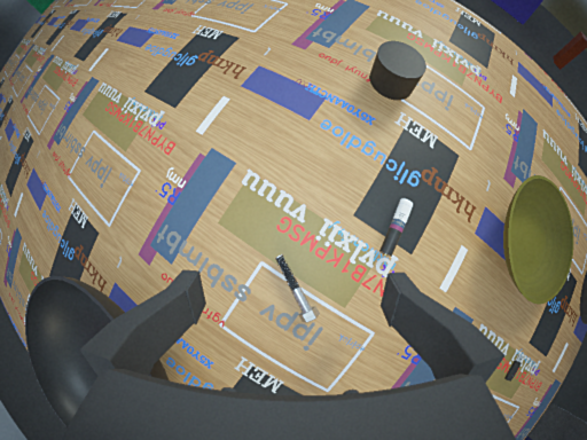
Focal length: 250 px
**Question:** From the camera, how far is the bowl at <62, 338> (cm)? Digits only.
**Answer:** 17.0

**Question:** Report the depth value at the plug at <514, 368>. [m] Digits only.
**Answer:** 0.154

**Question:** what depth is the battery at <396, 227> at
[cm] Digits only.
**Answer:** 17.4

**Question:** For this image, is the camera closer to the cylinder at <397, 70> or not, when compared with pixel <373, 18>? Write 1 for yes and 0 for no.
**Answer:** 1

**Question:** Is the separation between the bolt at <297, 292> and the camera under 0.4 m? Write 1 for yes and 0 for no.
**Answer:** 1

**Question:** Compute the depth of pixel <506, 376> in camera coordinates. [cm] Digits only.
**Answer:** 15.7

